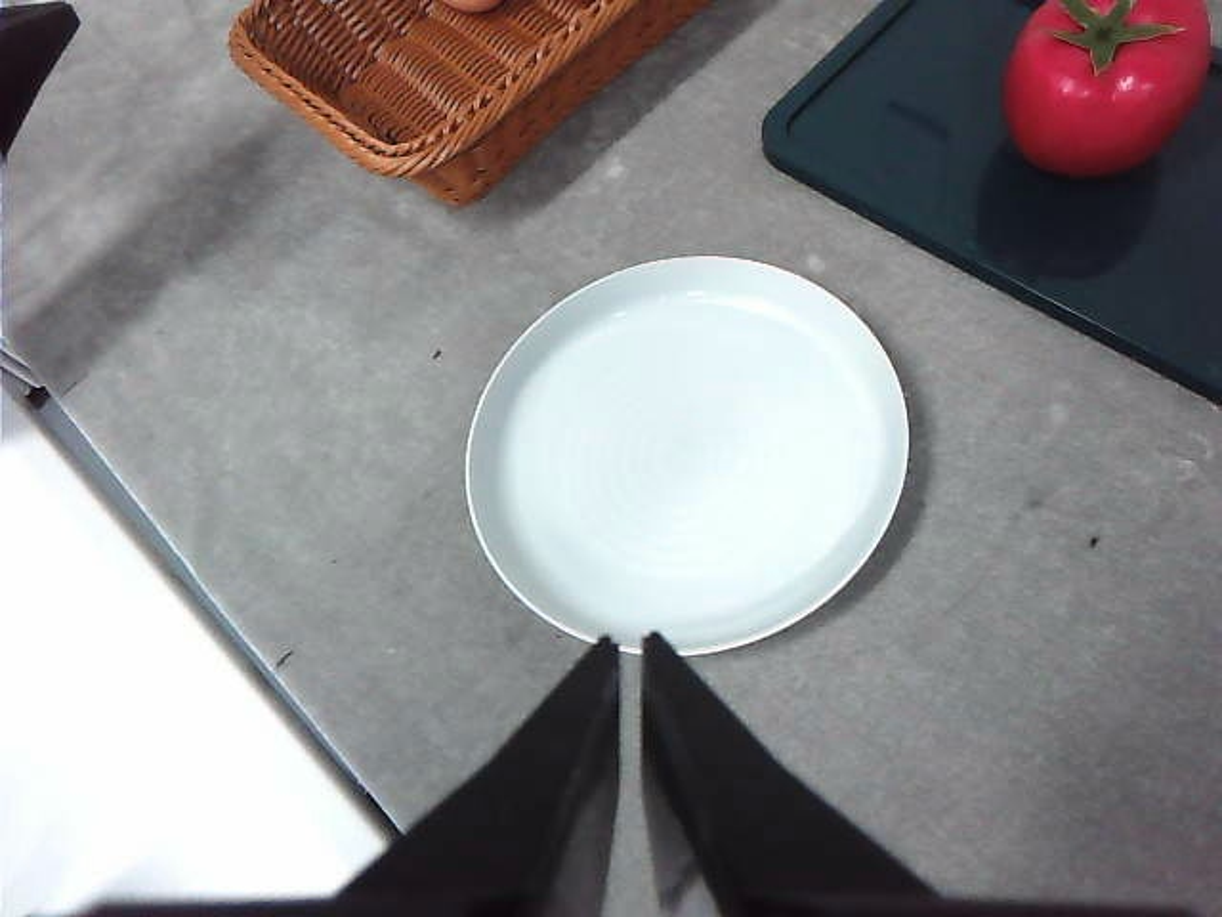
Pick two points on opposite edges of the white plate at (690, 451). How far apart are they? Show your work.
Physical span ≈ 18.4 cm
Opposite edges: (466, 455), (907, 455)
Span in the image = 907 − 466 = 441 px
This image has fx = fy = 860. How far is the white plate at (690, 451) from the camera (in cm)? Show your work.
Depth = focal length × physical span / span in the image = 860 × 18.4 / 441 = 35.9 cm
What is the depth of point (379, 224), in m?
0.475
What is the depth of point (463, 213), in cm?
46.5
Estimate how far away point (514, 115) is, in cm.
43.4
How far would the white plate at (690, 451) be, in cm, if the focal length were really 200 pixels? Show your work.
Depth = focal length × physical span / span in the image = 200 × 18.4 / 441 = 8.3 cm
